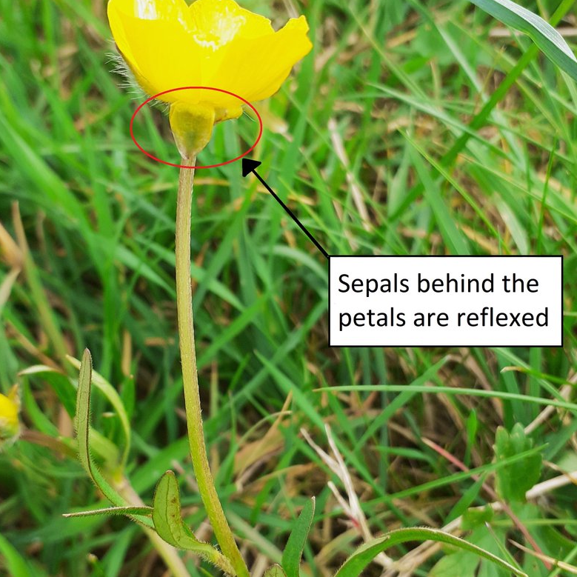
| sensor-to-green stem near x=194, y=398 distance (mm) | 144 |
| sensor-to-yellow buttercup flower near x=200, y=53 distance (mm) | 134 |
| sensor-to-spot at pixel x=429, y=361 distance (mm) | 197 |
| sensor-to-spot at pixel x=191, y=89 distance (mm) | 137 |
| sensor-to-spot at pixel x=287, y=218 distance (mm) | 215 |
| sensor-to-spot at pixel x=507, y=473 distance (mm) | 175 |
